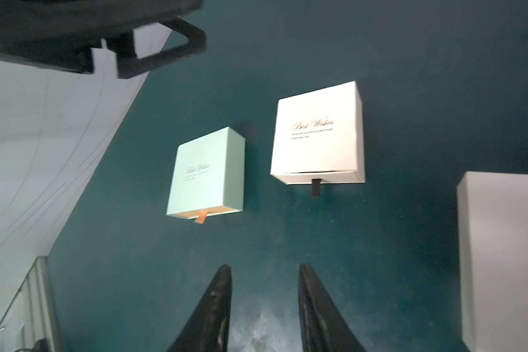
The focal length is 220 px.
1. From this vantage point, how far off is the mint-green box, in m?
0.264 metres
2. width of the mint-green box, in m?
0.098 metres
